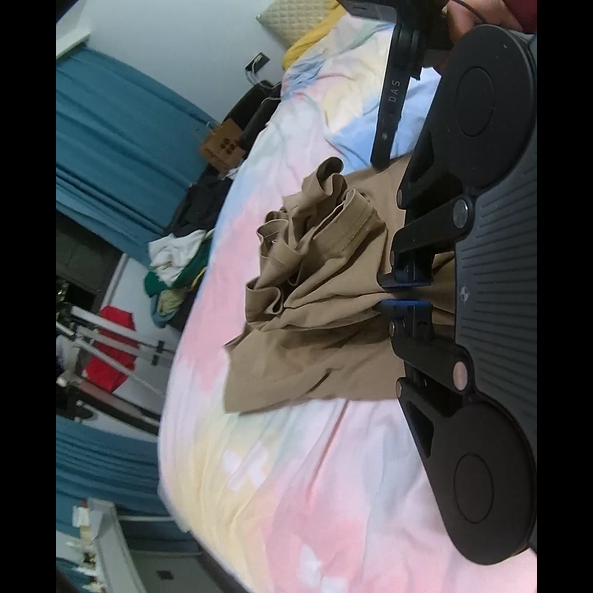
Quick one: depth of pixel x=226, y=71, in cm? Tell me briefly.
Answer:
About 137cm.
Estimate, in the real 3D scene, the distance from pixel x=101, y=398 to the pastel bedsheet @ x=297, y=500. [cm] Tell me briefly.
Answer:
Approximately 84cm.
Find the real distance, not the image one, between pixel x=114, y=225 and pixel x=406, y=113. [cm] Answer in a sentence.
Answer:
It's about 158cm.
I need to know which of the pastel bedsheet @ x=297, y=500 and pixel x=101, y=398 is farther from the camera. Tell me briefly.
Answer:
Pixel x=101, y=398, by depth.
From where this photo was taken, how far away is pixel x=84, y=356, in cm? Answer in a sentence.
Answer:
It's about 90cm away.
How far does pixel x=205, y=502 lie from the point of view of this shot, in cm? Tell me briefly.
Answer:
Around 27cm.
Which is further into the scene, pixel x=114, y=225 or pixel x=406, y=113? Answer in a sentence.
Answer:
It's pixel x=114, y=225.
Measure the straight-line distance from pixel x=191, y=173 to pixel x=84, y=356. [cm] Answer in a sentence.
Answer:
My estimate is 138cm.
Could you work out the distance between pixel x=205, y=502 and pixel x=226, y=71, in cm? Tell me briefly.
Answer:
Approximately 219cm.
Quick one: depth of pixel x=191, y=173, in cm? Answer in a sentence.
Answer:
I'd say 167cm.
